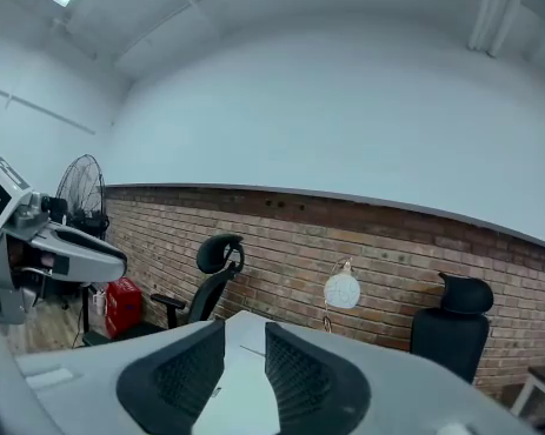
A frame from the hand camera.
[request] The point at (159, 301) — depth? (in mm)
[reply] 890 millimetres
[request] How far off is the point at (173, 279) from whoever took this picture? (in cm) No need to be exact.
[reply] 111 centimetres
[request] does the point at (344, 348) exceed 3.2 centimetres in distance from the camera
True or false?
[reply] true
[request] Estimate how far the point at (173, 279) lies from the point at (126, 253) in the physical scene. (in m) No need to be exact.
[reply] 0.74 metres
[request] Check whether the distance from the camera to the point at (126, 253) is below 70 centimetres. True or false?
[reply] false
